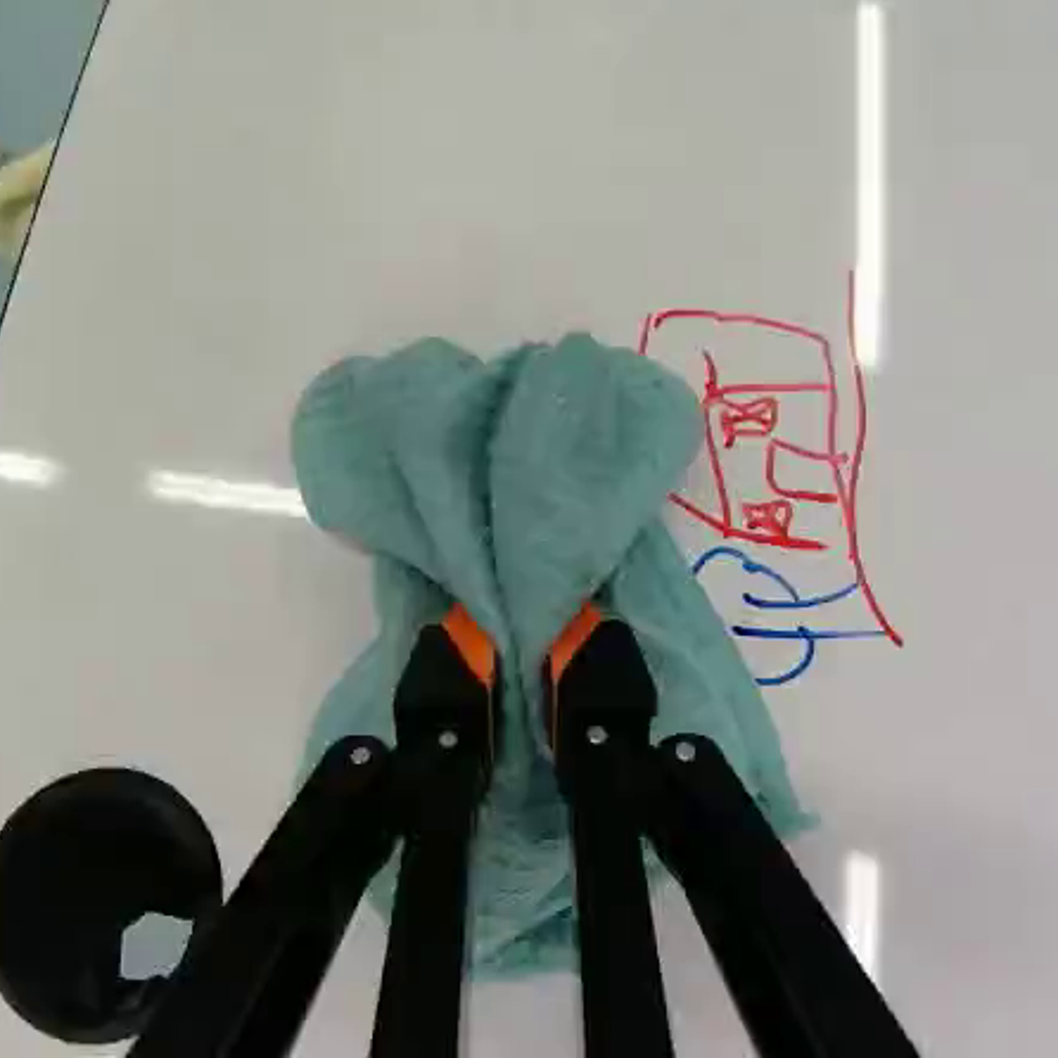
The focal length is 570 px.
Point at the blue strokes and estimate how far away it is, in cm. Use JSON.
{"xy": [805, 634], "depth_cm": 21.3}
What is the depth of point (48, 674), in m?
0.210
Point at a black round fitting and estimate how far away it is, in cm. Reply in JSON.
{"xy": [58, 902], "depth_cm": 19.1}
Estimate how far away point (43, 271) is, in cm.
24.6
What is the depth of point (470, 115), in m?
0.260
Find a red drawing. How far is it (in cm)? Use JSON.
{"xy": [750, 418], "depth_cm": 23.1}
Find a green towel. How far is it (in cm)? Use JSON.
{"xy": [556, 454], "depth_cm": 18.1}
